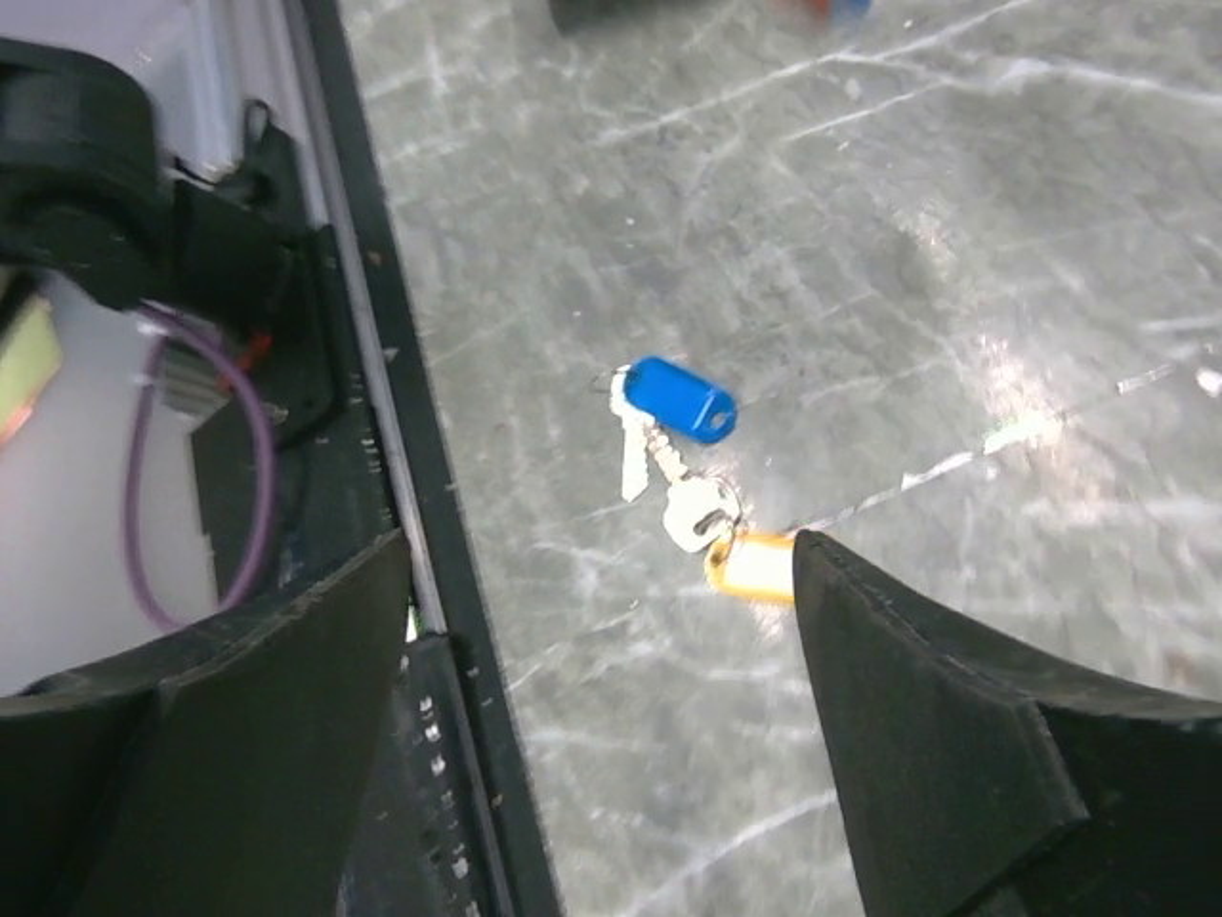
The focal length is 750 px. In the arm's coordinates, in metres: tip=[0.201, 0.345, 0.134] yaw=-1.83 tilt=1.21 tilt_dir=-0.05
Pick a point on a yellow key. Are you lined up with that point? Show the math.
Yellow key: pixel (749, 564)
Spot straight below the gripper: (779, 598)
Error right in the picture ≈ -0.009 m
Error up in the picture ≈ 0.012 m
Picture right, in the arm's axes = (cos(yaw), sin(yaw)) = (cos(-1.83), sin(-1.83)) = (-0.256, -0.967)
Picture up, in the arm's axes = (-sin(yaw), cos(yaw)) = (0.967, -0.256)
Move = error right * picture right + error up * picture up = -0.009 * (-0.256, -0.967) + 0.012 * (0.967, -0.256) = (0.014, 0.006) m
Goal = tip + move = (0.201, 0.345) + (0.014, 0.006) = (0.215, 0.351) m
Distance to move = sqrt(0.014^2 + 0.006^2) = 0.015 m
Lined up (within 0.02 m)? 0.015 < 0.02, so yes
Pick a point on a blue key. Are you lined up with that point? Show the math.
Blue key: pixel (690, 405)
Spot straight below the gripper: (779, 598)
Error right in the picture ≈ -0.028 m
Error up in the picture ≈ 0.070 m
Picture right, in the arm's axes = (cos(yaw), sin(yaw)) = (cos(-1.83), sin(-1.83)) = (-0.256, -0.967)
Picture up, in the arm's axes = (-sin(yaw), cos(yaw)) = (0.967, -0.256)
Move = error right * picture right + error up * picture up = -0.028 * (-0.256, -0.967) + 0.070 * (0.967, -0.256) = (0.075, 0.009) m
Goal = tip + move = (0.201, 0.345) + (0.075, 0.009) = (0.276, 0.354) m
Distance to move = sqrt(0.075^2 + 0.009^2) = 0.076 m
Lined up (within 0.02 m)? 0.076 >= 0.02, so no
